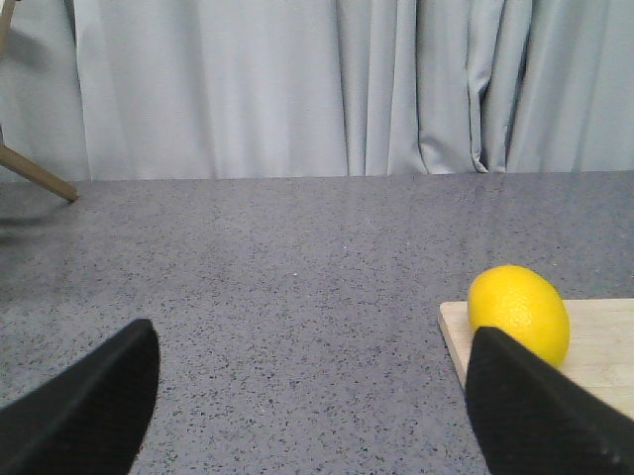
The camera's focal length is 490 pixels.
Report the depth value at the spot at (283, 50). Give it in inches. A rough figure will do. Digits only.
25
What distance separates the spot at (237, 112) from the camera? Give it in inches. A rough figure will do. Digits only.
27
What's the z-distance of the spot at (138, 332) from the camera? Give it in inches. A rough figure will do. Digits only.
4
